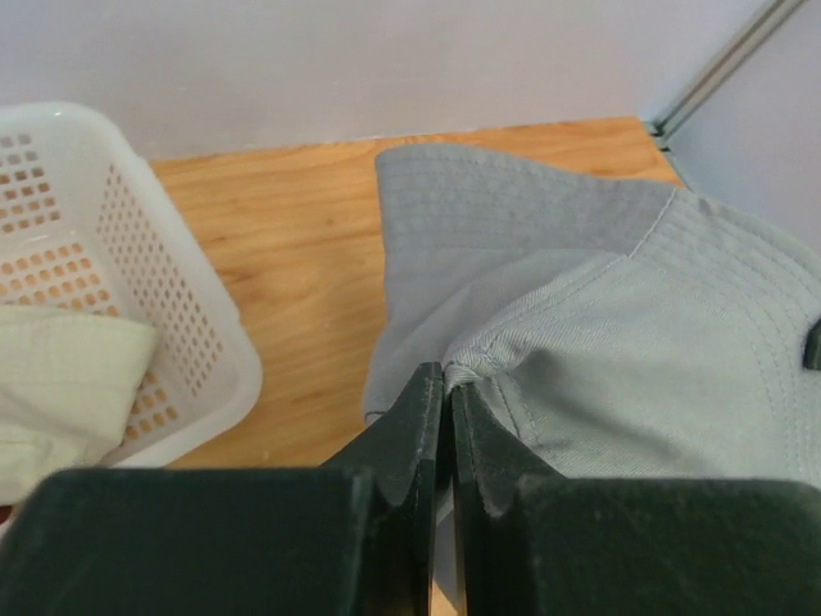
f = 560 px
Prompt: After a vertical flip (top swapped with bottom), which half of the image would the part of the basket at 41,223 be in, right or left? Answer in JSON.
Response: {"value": "left"}

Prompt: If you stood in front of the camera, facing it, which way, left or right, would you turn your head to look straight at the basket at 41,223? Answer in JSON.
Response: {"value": "right"}

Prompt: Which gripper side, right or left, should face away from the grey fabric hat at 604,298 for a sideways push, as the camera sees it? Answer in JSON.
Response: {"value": "left"}

